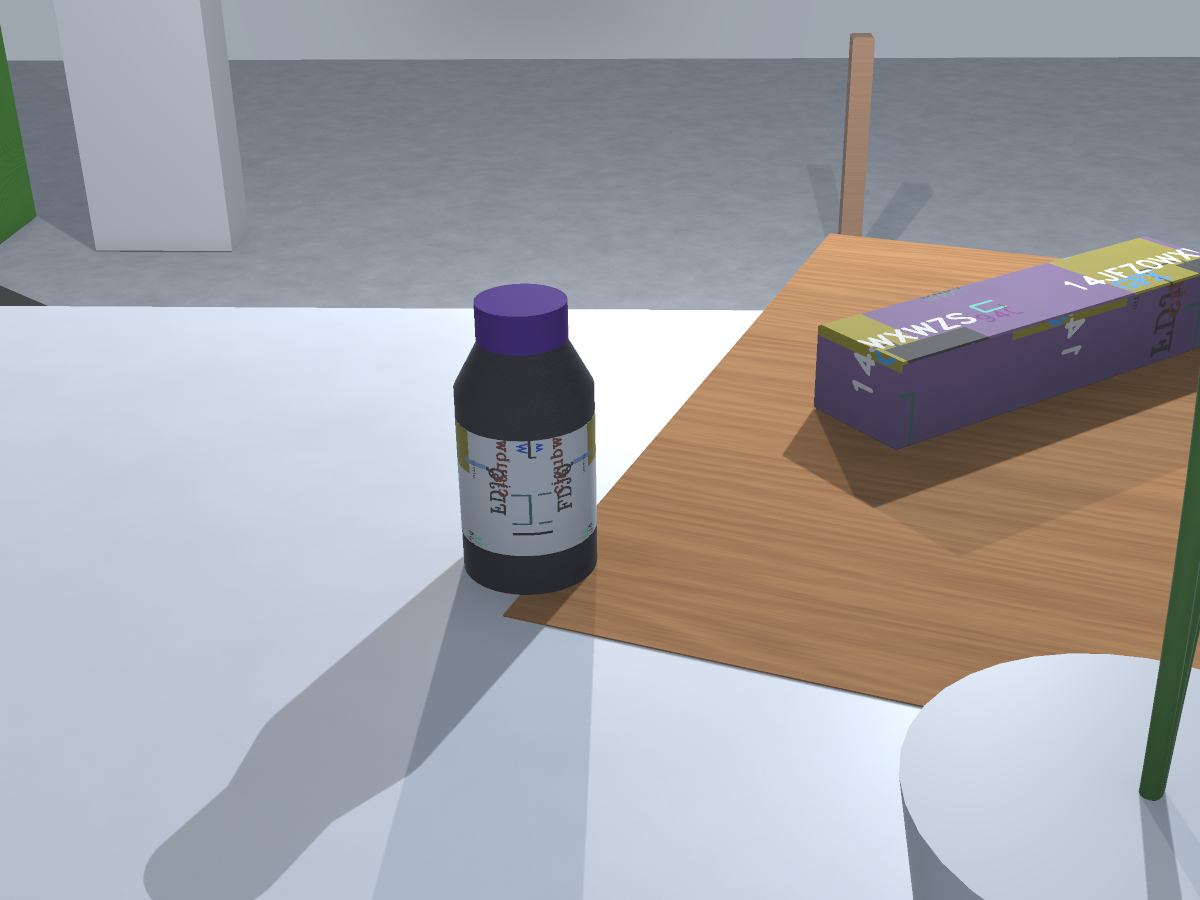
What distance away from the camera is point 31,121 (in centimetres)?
422.5

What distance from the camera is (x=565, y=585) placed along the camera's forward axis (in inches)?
19.38

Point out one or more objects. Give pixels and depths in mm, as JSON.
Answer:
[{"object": "bottle", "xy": [526, 445], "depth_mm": 465}]

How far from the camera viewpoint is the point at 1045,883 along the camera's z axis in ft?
0.821

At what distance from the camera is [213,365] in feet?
2.205

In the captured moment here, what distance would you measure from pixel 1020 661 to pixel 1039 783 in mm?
40

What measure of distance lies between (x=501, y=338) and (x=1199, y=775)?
0.826ft

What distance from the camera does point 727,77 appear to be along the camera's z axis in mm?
4624

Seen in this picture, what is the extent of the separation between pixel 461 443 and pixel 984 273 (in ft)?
1.280

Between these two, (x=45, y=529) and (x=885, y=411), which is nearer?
(x=45, y=529)

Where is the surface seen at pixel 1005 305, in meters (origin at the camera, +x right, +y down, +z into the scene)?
(0.171, -0.061, 0.619)

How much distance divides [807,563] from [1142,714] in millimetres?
217

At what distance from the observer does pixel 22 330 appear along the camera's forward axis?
2.345ft

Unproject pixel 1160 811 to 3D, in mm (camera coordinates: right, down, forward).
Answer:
(101, 65, 266)

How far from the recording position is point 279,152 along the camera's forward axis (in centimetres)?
387.7

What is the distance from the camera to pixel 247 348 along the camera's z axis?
2.264 feet

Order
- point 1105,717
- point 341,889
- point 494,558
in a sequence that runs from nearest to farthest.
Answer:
1. point 1105,717
2. point 341,889
3. point 494,558

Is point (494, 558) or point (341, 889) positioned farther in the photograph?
point (494, 558)
